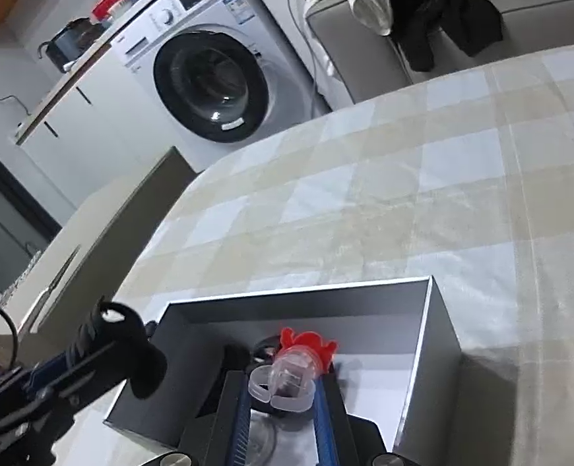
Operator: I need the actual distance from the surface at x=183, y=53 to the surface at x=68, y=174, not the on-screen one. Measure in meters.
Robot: Roughly 1.265 meters in a straight line.
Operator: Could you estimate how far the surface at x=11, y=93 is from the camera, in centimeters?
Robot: Close to 205.0 centimeters.
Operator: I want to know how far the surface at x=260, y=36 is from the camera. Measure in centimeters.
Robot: Roughly 126.0 centimeters.
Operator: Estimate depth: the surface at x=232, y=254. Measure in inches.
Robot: It's roughly 16.1 inches from the lens.
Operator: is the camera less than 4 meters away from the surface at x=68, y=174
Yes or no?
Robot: Yes
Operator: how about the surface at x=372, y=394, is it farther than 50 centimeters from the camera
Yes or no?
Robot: No
